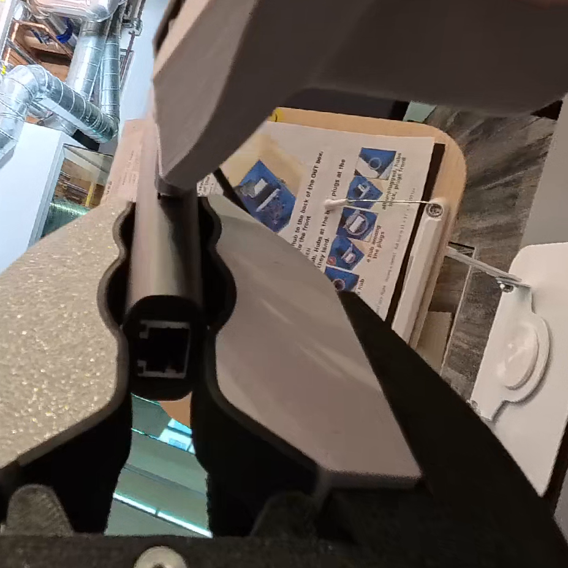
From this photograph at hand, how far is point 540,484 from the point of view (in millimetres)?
469

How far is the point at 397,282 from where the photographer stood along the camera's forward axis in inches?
17.84

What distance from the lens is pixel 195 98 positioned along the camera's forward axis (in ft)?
0.23

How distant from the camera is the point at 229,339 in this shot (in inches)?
3.31

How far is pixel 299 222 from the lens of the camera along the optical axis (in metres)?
0.49

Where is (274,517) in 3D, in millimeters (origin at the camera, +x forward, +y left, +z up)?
(62, 2, -27)

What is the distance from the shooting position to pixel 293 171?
1.618ft

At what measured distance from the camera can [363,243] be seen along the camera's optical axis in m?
0.47

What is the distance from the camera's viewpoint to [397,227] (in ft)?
1.49

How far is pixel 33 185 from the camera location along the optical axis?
2711 mm
